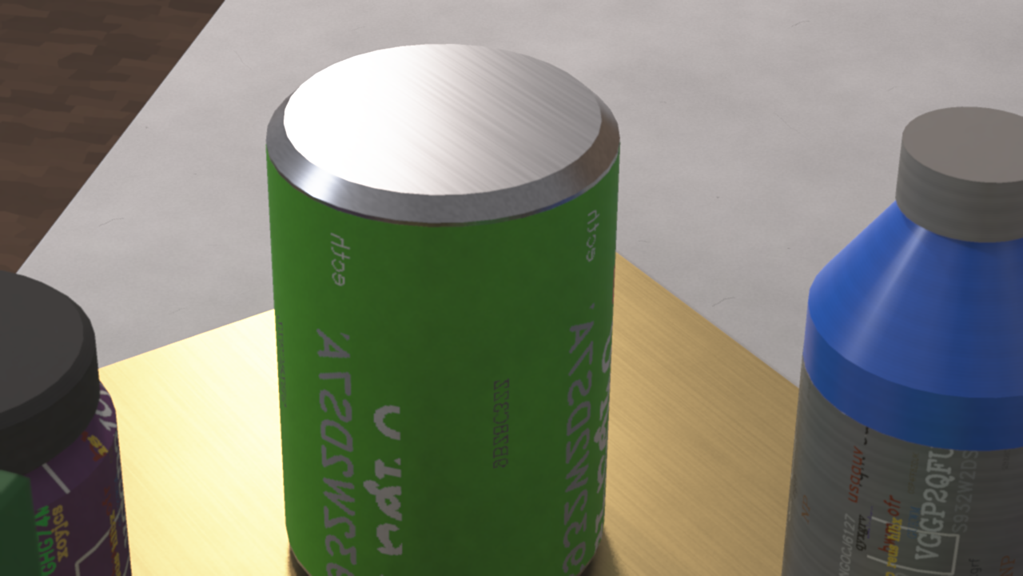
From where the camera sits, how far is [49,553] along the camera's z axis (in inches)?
16.64

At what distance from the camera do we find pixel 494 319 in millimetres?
468

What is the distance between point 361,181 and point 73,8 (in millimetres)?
2067

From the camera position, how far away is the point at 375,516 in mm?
497

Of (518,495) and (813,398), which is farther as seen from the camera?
(518,495)

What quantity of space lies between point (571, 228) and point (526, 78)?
46 millimetres

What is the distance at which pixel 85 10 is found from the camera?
2.46 metres

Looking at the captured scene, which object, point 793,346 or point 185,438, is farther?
point 793,346

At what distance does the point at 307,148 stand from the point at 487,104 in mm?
41

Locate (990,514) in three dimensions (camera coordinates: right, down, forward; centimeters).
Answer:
(9.4, 4.4, 45.5)

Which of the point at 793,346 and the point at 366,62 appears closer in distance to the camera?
the point at 366,62

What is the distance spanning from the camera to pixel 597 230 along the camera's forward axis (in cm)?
47.7

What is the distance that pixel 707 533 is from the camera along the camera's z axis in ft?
1.78

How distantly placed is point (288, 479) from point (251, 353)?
9.1cm

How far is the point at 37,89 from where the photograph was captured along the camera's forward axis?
2.31 meters

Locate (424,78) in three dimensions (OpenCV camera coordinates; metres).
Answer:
(-0.019, -0.045, 0.497)

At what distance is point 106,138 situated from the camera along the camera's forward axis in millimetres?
2224

